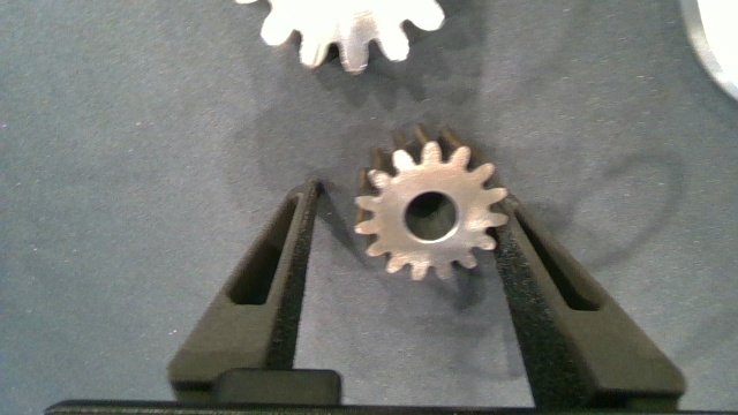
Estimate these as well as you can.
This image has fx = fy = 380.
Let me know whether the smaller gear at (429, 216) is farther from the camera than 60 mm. yep
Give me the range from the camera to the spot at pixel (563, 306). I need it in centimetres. approximately 7.8 cm
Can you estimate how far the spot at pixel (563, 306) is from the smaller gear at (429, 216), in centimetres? approximately 5.0 cm
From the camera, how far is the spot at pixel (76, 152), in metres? approximately 0.123 m
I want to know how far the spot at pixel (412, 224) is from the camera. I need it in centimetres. approximately 11.4 cm
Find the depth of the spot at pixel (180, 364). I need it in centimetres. approximately 6.5 cm
